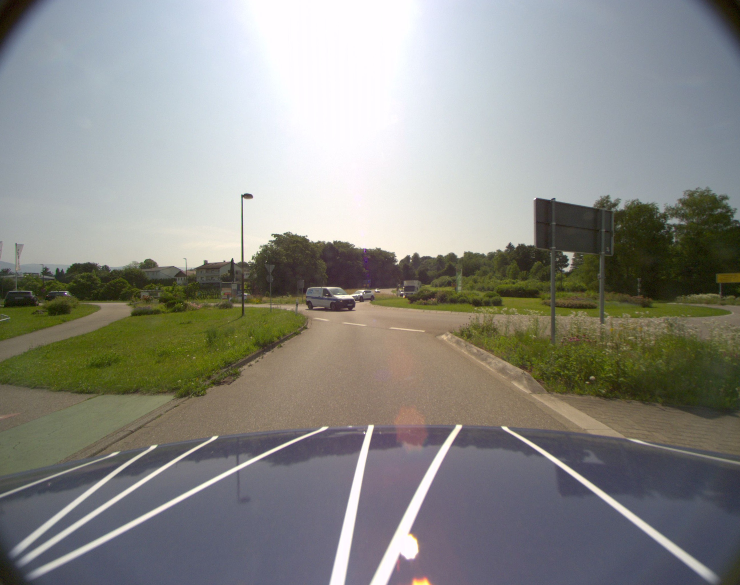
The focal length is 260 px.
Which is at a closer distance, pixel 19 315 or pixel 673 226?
pixel 19 315

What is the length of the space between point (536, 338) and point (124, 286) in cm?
8776

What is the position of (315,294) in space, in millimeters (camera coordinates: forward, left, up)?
(21690, 4654, 37)

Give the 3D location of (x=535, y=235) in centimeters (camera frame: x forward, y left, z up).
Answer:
(559, -353, 128)

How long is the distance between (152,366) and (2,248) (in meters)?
49.7

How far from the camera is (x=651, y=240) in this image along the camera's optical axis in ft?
148

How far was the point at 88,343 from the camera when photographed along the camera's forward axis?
33.1ft

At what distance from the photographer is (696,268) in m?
42.4

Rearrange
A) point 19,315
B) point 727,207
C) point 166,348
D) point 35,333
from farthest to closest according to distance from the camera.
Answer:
point 727,207
point 19,315
point 35,333
point 166,348

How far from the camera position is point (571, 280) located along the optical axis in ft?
208

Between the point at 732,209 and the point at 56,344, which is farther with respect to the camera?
the point at 732,209

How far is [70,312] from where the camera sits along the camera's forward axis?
1939 centimetres

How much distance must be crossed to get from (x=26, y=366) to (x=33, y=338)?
741 centimetres

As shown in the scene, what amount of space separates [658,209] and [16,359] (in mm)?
68923

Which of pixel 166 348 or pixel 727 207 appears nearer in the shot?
pixel 166 348

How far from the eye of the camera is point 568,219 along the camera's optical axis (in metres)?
5.82

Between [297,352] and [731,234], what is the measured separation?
6626 cm

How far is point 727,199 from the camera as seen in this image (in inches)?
1576

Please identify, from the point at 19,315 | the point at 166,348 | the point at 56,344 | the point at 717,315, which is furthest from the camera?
the point at 19,315

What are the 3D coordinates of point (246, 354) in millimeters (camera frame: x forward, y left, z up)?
(6112, 2946, -1376)

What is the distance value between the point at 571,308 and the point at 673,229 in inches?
1806

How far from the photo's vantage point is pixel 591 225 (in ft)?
20.1

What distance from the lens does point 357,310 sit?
21093 millimetres
